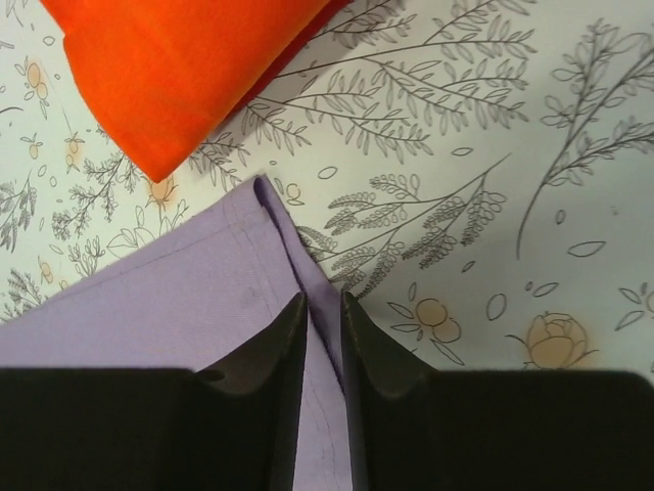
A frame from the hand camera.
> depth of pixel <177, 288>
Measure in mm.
about 197 mm
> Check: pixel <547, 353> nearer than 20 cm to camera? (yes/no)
yes
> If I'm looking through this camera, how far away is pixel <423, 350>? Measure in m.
about 0.143 m
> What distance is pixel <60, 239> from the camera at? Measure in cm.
about 23.9 cm
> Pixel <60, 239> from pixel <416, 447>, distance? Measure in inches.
about 10.4 in
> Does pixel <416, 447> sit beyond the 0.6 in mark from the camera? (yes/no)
yes
